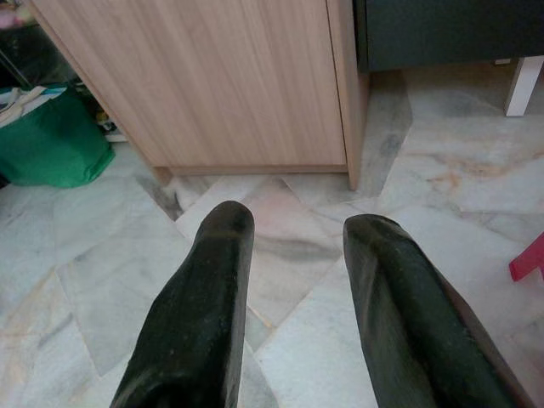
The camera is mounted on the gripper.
camera-to-surface at [92, 57] distance:
71.9 centimeters
Euclidean distance the surface at [46, 238] to the surface at [181, 45]:
76.5 centimeters
the surface at [419, 125] distance from viewpoint:
93.3 centimeters
range to the surface at [46, 238]:
104.3 centimeters
the surface at [92, 57] distance from the surface at [419, 125]:
80.7 centimeters
the surface at [181, 45] distance to camera:
64.4 centimeters
